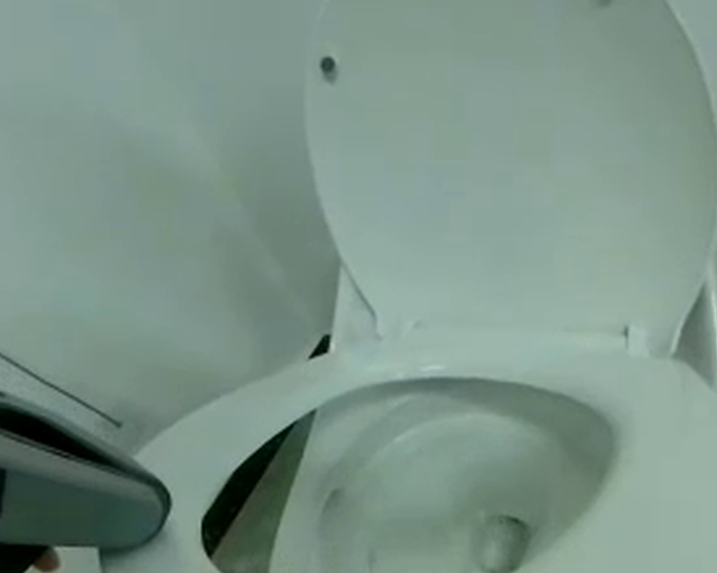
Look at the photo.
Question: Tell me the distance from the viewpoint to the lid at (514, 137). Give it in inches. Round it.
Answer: It's 13 inches away.

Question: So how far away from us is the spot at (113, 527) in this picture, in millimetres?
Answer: I'd say 114 millimetres.

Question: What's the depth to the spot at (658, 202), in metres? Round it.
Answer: Its depth is about 0.29 metres.

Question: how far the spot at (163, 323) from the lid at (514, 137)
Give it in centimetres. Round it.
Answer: Around 73 centimetres.

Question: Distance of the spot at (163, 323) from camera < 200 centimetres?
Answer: yep

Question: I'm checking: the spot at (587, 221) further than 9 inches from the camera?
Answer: yep

